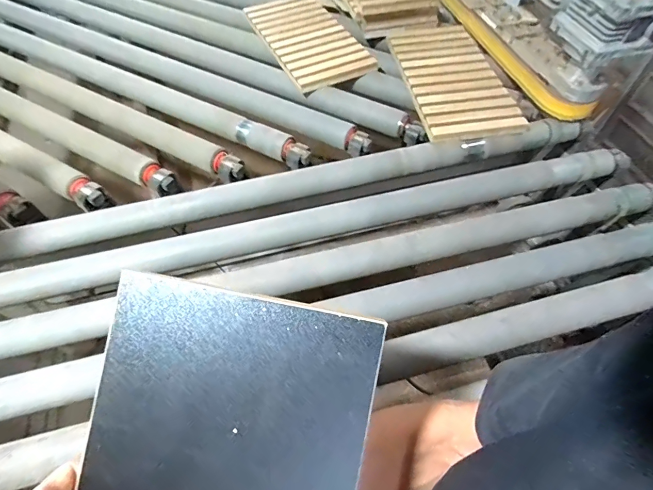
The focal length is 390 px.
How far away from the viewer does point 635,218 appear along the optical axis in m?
0.665

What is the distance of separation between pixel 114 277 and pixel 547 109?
2.753ft

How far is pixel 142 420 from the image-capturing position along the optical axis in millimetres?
264

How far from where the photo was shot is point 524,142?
749 mm

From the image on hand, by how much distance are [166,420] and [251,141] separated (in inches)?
24.28

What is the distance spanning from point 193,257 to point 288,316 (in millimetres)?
418

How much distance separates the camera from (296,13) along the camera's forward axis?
973 millimetres

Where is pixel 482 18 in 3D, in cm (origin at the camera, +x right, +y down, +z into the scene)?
(35.1, -51.0, 88.2)

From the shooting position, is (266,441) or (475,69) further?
(475,69)

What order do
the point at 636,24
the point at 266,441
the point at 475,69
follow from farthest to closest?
1. the point at 475,69
2. the point at 636,24
3. the point at 266,441

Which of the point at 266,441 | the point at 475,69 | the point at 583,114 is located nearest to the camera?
the point at 266,441

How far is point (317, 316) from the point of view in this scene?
263mm

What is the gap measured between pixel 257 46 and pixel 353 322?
0.933 meters

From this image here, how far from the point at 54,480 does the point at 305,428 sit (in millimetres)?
168

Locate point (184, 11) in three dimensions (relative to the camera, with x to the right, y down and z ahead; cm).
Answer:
(-38.9, -64.1, 107.6)

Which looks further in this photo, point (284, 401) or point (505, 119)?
point (505, 119)

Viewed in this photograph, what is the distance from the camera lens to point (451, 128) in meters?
0.710

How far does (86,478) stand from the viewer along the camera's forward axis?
26.3cm

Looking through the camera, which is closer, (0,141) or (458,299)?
(458,299)

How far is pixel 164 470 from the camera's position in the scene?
0.864 feet

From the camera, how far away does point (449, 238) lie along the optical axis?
0.636 m

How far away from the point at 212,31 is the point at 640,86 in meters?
1.327

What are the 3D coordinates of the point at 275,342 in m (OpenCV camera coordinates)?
(-0.034, 0.066, 0.265)
